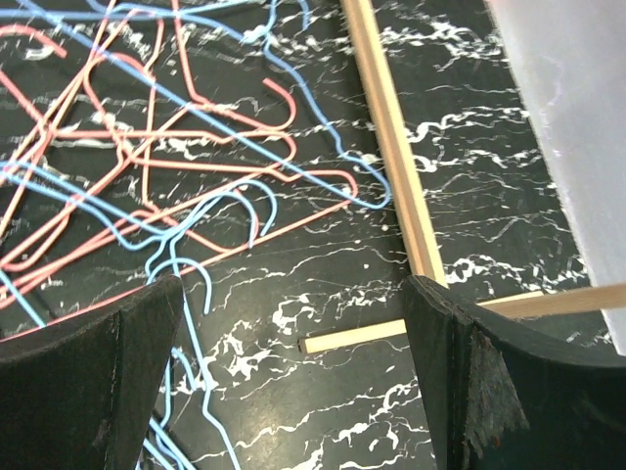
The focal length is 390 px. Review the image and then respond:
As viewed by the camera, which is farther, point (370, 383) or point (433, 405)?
point (370, 383)

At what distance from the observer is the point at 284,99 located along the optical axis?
0.423 meters

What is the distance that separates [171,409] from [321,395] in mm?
129

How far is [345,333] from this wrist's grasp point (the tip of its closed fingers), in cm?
21.1

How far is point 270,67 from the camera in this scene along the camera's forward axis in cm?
42.8

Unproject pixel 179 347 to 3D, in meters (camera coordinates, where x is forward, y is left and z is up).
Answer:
(0.330, 0.116, -0.093)

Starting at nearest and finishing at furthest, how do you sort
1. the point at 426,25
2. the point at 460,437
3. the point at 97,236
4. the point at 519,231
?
1. the point at 460,437
2. the point at 97,236
3. the point at 519,231
4. the point at 426,25

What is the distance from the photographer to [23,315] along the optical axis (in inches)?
12.02

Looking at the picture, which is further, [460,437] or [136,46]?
[136,46]

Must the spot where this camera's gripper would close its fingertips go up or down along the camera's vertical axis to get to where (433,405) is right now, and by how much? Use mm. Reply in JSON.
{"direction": "down", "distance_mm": 34}

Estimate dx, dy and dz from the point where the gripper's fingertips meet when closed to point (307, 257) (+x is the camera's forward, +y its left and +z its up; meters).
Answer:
(0.232, -0.002, -0.001)

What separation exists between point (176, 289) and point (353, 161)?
30.9cm

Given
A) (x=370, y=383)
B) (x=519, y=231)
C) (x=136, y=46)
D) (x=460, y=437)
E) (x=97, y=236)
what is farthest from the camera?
(x=519, y=231)

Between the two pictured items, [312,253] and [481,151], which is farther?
[481,151]

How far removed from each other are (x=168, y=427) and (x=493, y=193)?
424 mm

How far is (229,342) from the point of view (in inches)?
13.43

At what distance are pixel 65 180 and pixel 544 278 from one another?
51.6 cm

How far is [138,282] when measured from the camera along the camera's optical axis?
335mm

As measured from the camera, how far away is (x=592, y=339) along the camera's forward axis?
0.445 m

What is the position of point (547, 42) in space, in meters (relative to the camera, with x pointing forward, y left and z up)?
(0.502, -0.308, 0.259)

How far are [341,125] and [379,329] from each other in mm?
226

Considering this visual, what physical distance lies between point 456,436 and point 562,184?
0.502 metres

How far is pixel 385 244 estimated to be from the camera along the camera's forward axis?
16.05 inches

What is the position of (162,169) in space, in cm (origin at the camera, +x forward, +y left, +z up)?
(36.6, 14.4, 6.6)

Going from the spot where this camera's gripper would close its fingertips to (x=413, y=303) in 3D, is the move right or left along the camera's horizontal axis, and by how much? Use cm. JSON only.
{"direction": "right", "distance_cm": 4.4}

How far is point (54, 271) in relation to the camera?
0.318m

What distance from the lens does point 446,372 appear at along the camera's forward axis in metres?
0.107
